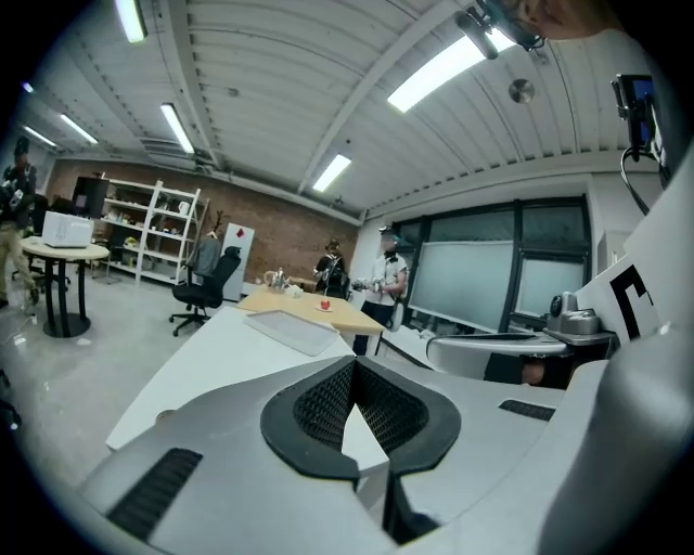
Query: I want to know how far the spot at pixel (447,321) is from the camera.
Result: That's 228.8cm.
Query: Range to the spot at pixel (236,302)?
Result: 289.1cm.
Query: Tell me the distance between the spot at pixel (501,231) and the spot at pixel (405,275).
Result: My estimate is 172.1cm.
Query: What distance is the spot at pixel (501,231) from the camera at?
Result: About 182.4cm from the camera.
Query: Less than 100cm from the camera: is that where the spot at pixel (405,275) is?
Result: no
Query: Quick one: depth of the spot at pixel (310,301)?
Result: It's 147.8cm away.
